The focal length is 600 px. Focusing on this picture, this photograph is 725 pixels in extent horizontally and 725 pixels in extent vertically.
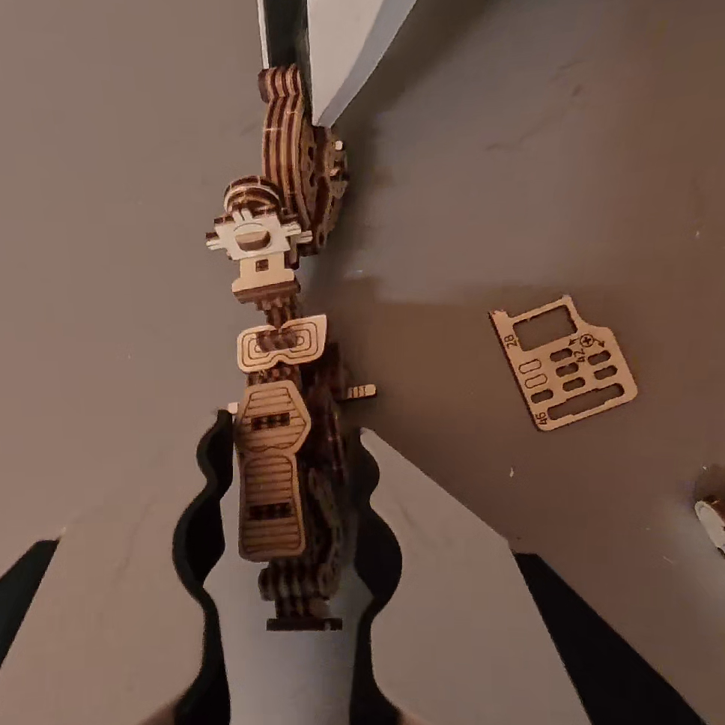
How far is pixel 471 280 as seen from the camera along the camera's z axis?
19.1 cm

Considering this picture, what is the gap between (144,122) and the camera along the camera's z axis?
212mm

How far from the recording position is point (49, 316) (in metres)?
0.19

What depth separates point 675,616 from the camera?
16.0cm

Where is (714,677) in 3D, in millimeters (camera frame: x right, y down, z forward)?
(92, 84, 155)

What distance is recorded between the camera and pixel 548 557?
6.53 inches

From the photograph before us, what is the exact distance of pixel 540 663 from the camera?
72 millimetres

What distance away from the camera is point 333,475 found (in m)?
0.14

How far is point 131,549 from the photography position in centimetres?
8.7

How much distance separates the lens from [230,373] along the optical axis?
0.608 feet

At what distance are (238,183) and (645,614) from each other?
5.98 inches

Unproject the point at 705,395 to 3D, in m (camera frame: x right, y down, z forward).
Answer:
(0.093, 0.012, 0.178)

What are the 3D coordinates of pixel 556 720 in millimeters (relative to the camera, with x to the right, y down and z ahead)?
(22, 41, 65)
